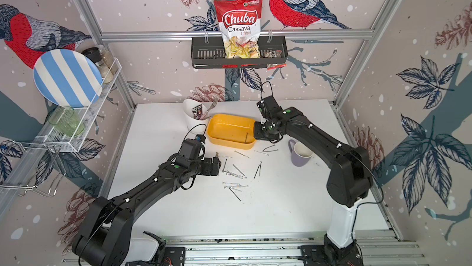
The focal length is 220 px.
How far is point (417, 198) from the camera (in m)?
0.78
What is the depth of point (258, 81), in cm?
118.8
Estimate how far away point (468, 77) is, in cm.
60.1
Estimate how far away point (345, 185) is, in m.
0.50
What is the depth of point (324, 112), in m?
1.22
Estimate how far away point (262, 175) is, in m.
0.96
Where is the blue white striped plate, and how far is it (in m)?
(69, 78), 0.746 m
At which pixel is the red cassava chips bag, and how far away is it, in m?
(239, 18), 0.813 m
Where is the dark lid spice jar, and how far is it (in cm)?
(94, 53), 80.9 cm
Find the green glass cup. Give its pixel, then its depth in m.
(65, 118), 0.703 m
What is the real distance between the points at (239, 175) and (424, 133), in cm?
68.9
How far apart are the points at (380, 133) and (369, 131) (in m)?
0.04
